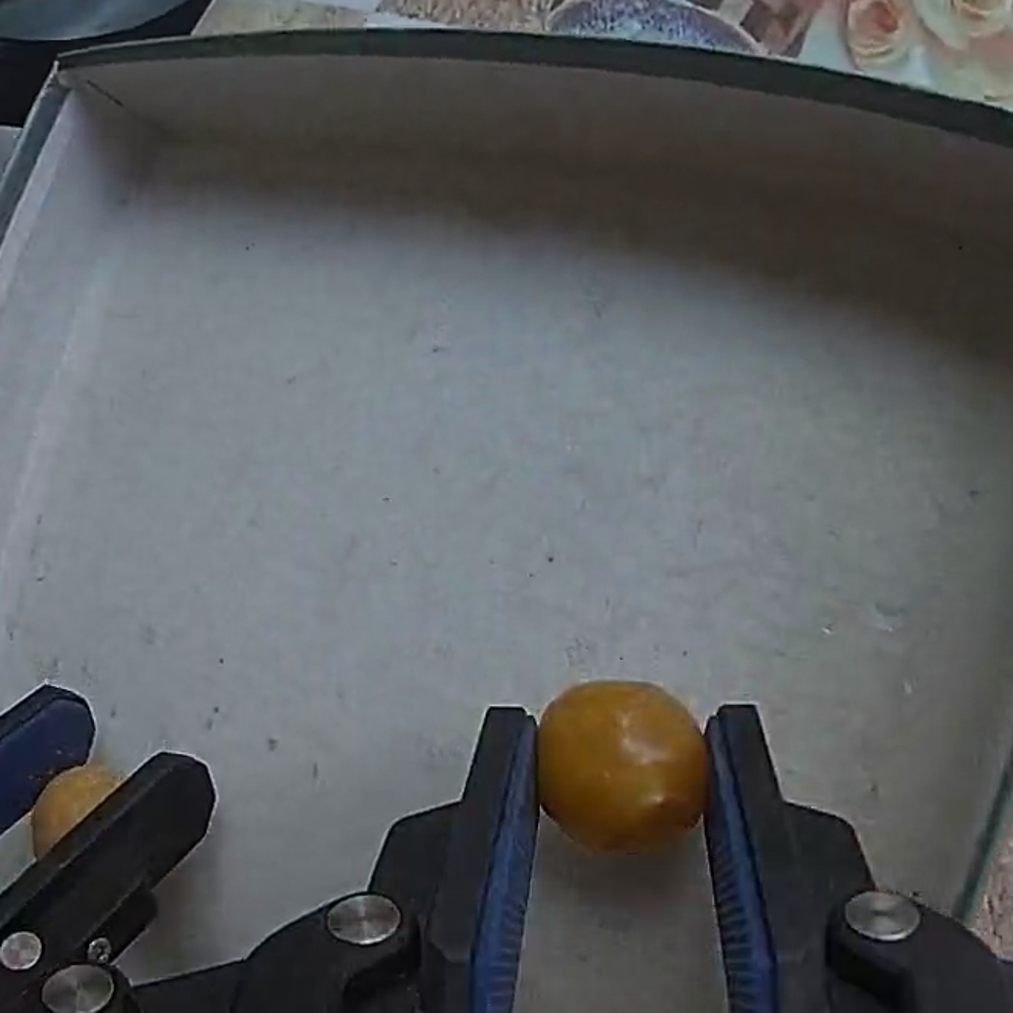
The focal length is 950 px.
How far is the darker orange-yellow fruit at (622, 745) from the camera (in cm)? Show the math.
True span ≈ 2.2 cm
Opposite edges: (622, 682), (622, 853)
Apparent span = 853 − 682 = 171 px
Distance from the camera = focal length × true span ÷ apparent span = 950 × 2.2 ÷ 171 = 12.2 cm
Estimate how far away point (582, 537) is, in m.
0.145
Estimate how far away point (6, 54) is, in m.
0.569
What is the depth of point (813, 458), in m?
0.137
